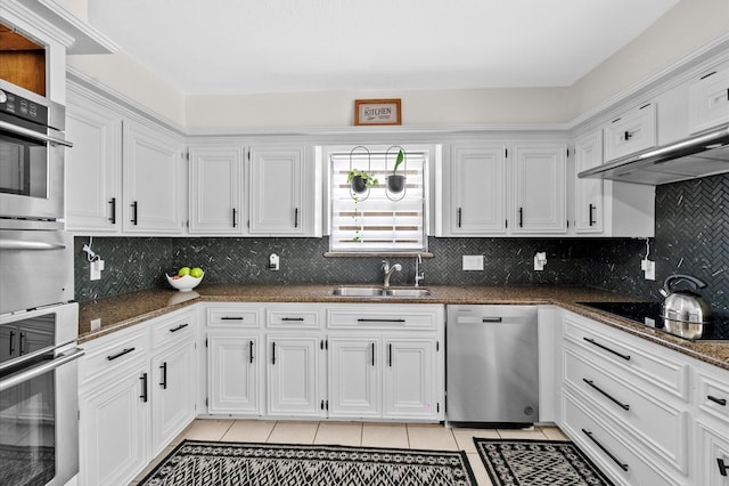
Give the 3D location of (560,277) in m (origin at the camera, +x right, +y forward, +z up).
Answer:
(1.65, 3.28, -0.29)

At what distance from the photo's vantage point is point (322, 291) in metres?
2.96

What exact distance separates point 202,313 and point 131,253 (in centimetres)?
75

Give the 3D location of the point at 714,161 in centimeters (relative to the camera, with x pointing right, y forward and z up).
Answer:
(165, 184, 38)

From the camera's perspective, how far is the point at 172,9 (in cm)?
210

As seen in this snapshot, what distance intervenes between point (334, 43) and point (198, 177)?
1.51 metres

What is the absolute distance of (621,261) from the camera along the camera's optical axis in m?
2.85

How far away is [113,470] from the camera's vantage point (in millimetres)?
1899

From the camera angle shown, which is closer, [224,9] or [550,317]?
[224,9]

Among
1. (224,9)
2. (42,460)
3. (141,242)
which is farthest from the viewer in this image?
(141,242)

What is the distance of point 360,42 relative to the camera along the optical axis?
7.98ft

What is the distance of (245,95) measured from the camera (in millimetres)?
3242

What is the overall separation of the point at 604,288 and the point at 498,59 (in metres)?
1.90

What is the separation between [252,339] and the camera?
272 centimetres

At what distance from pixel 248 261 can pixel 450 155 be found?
6.23 ft

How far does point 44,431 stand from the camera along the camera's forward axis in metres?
1.38

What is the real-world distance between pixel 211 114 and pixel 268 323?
182 cm

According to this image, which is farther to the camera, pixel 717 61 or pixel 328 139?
pixel 328 139

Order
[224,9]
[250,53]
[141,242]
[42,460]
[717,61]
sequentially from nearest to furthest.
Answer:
[42,460]
[717,61]
[224,9]
[250,53]
[141,242]

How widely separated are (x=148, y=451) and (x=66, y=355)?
3.40 feet

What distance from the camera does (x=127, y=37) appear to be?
238 cm

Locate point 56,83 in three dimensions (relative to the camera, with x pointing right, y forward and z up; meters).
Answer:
(-1.14, 1.45, 0.59)

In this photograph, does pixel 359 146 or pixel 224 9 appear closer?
pixel 224 9
